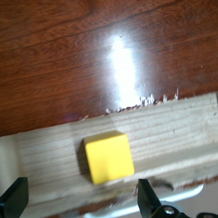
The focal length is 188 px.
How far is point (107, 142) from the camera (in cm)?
21.6
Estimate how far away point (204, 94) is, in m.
0.18
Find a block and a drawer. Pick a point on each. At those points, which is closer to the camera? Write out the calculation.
Block: at (107, 156), depth ≈ 21.7 cm
Drawer: at (174, 128), depth ≈ 27.2 cm
Depths: 21.7 < 27.2
Answer: block
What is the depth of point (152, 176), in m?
0.23
